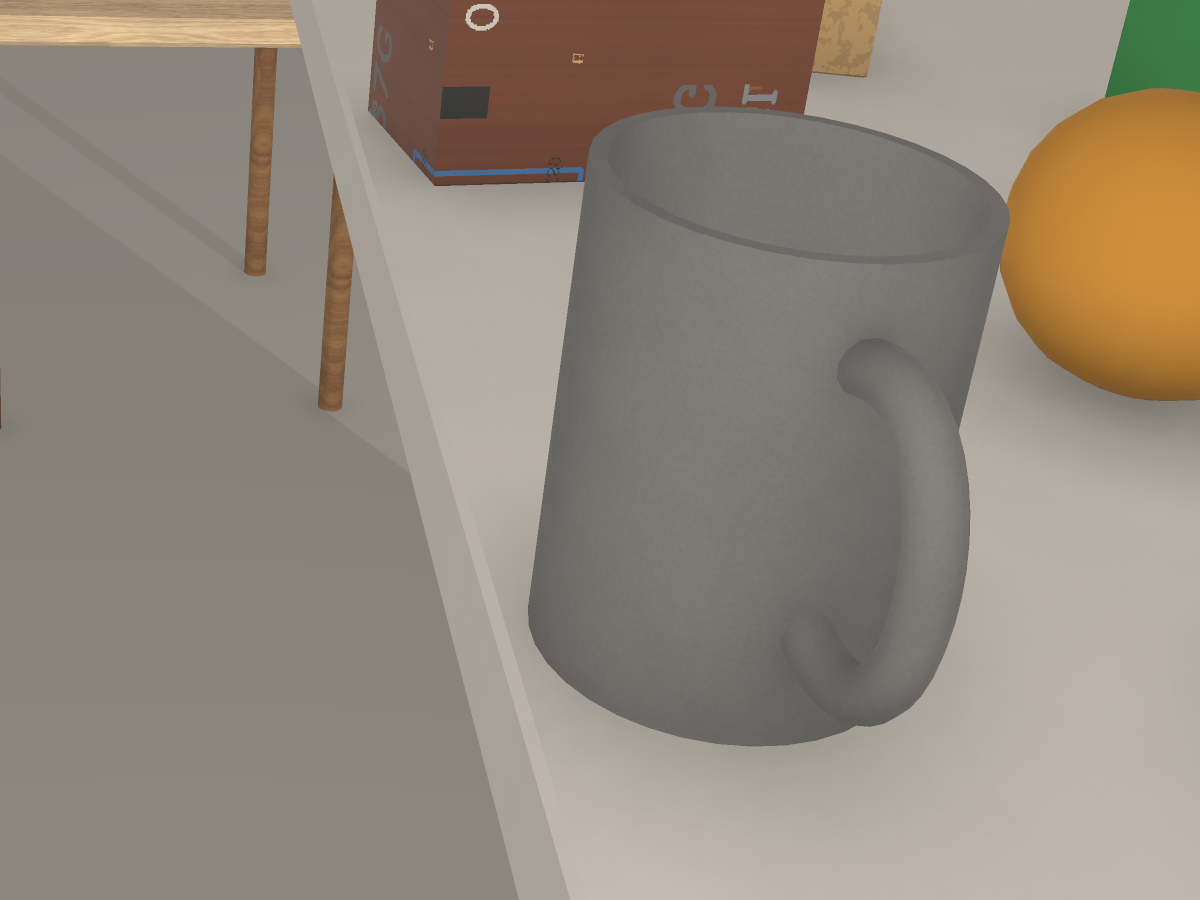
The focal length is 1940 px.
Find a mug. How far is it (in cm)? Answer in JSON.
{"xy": [762, 424], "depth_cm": 30.7}
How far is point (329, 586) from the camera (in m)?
1.91
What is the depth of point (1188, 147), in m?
0.45
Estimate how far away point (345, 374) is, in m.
2.32
